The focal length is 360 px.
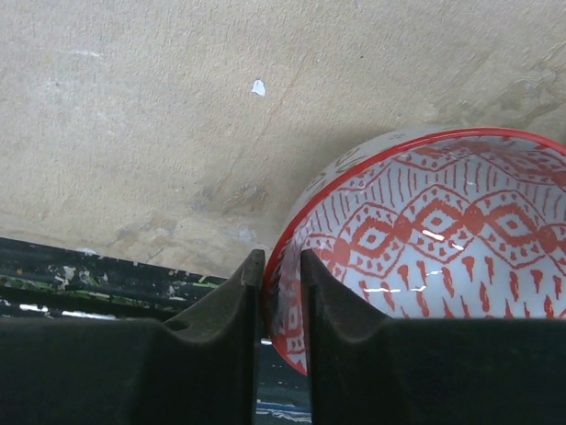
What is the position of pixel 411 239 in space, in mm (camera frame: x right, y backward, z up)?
(56, -156, -12)

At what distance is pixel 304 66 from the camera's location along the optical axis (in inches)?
5.37

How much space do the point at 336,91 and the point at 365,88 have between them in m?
0.011

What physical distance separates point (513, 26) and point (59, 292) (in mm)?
242

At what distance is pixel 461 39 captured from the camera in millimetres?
136

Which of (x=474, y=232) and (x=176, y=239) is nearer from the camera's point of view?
(x=474, y=232)

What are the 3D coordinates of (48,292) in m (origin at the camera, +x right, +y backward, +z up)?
(-0.124, -0.189, -0.043)

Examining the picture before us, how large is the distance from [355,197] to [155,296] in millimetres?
124

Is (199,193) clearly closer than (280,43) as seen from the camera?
No

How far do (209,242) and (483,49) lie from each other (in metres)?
0.142

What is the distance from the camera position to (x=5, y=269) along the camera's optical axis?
0.181 meters

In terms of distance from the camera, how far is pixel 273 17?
127 millimetres

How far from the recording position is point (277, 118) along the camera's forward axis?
0.146 metres

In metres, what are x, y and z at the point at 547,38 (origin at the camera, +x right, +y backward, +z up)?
(0.102, -0.139, 0.067)

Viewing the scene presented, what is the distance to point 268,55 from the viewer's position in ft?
0.437

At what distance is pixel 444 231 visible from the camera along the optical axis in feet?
0.506

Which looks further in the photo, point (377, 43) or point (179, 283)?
point (179, 283)

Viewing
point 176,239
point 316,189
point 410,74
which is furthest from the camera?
point 176,239

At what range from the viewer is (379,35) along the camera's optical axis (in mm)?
133

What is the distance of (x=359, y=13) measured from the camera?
12.9 cm

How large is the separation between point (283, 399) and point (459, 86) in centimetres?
21.4

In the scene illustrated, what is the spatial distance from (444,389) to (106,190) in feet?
0.516

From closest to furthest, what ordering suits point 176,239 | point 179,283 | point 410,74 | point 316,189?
point 316,189, point 410,74, point 176,239, point 179,283
